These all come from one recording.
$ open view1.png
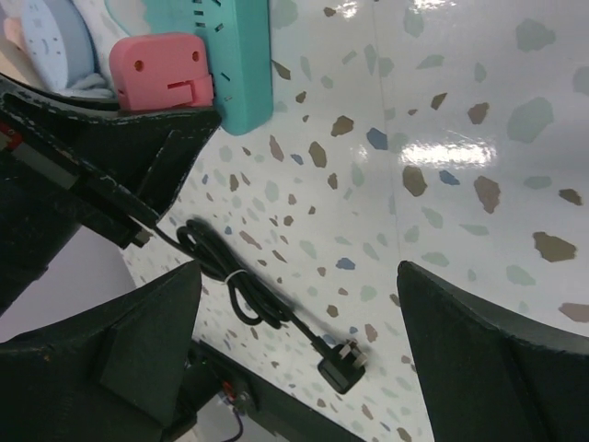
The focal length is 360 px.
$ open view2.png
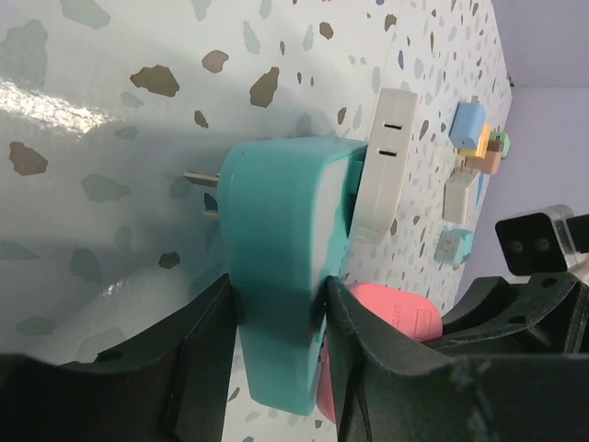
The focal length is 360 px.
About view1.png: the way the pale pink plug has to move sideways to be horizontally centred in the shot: right.
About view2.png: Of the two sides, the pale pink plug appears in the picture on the right.
